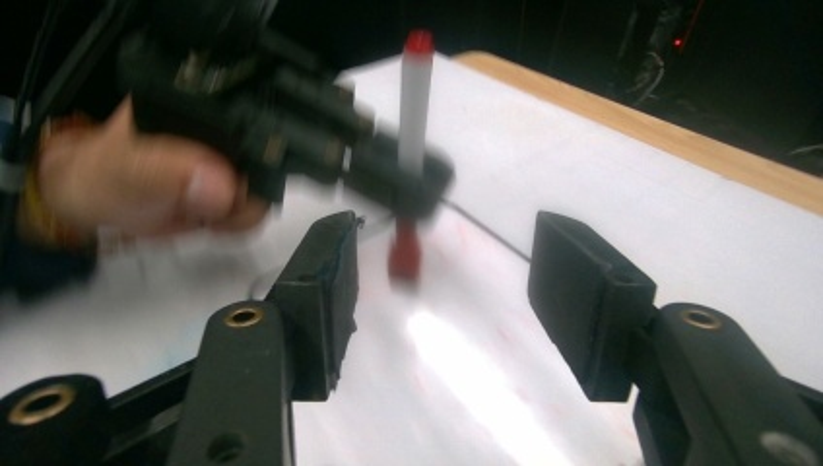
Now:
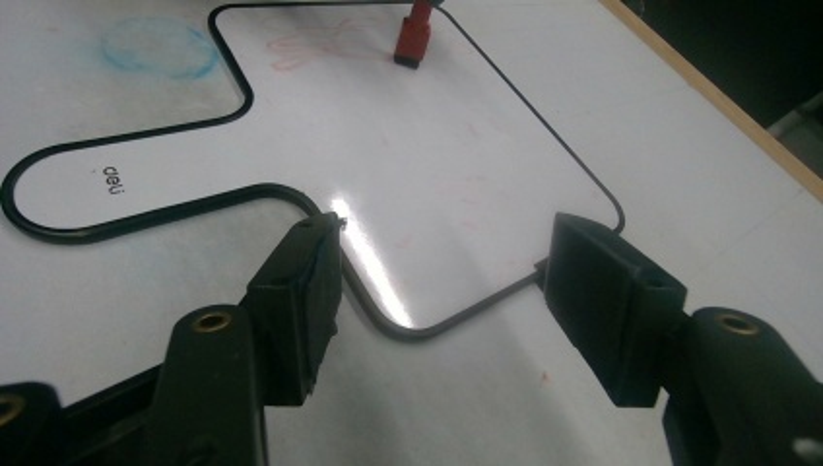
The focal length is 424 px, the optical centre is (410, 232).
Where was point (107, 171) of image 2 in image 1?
out of view
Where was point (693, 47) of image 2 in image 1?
[732, 79]
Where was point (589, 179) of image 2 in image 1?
hidden
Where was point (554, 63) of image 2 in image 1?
[572, 214]
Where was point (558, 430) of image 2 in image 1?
out of view
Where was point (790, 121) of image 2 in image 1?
out of view
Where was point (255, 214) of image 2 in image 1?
out of view
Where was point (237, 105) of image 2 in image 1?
hidden
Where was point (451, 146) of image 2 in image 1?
[485, 364]
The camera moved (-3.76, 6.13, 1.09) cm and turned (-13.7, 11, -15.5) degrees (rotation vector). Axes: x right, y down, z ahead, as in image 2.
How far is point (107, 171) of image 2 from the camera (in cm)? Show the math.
Same point in image 1: out of view, so can't triangulate
Estimated depth ≈ 15.1 cm
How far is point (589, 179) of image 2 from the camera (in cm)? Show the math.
Same point in image 1: hidden, so can't triangulate
Estimated depth ≈ 23.9 cm
